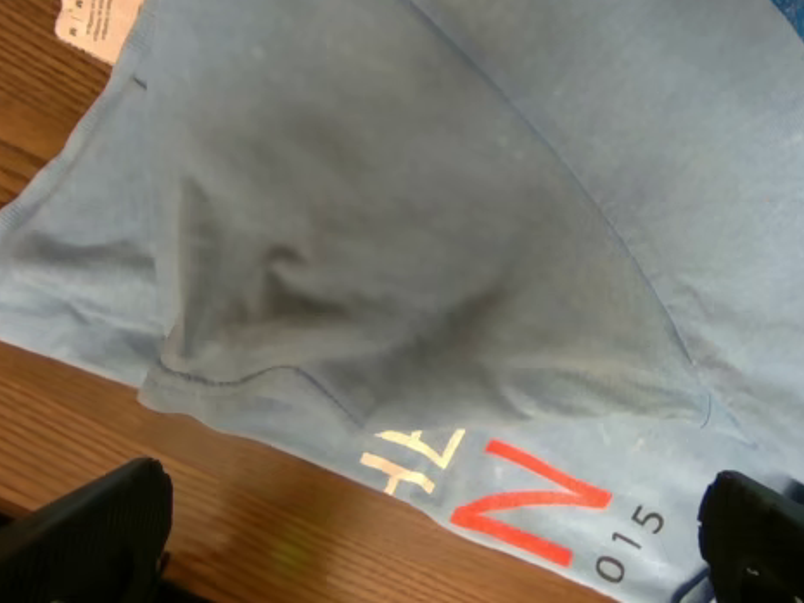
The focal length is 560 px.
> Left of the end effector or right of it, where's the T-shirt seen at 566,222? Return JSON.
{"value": "right"}
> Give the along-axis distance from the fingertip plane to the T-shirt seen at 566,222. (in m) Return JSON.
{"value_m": 0.10}
